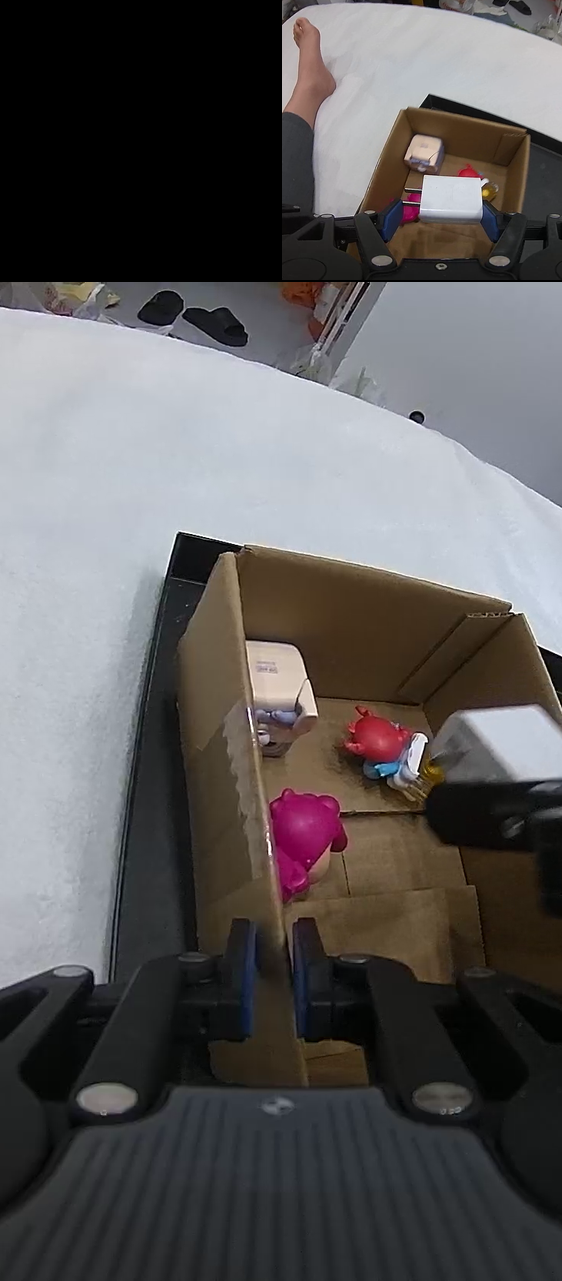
Relative to the camera, the spot at <289, 223> sits at a depth of 14.5 cm.
Relative to the camera, the white charger plug at <451, 199> sits at a depth of 12.9 cm.
Relative to the camera, the box at <518, 171> sits at a depth of 20.5 cm.
Relative to the camera, the spot at <448, 19> sits at a depth of 53.6 cm.
Relative to the camera, the white bed at <435, 59> sits at a depth of 44.8 cm.
Relative to the camera, the spot at <445, 173> sits at a depth of 29.1 cm.
A straight line from the white charger plug at <451, 199> to the box at <518, 171> would be 11.7 cm long.
